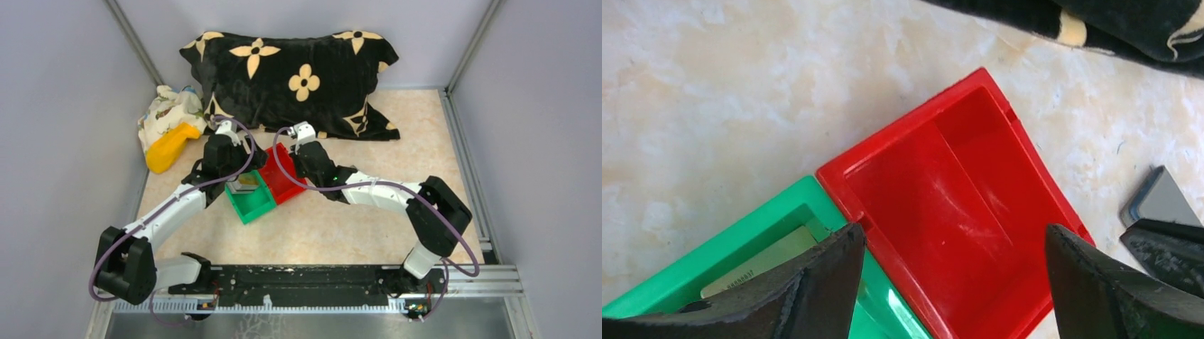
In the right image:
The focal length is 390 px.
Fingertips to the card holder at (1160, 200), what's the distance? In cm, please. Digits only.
31.1

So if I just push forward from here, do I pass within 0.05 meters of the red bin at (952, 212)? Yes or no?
no

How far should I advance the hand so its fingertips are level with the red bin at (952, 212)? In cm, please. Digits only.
9.3

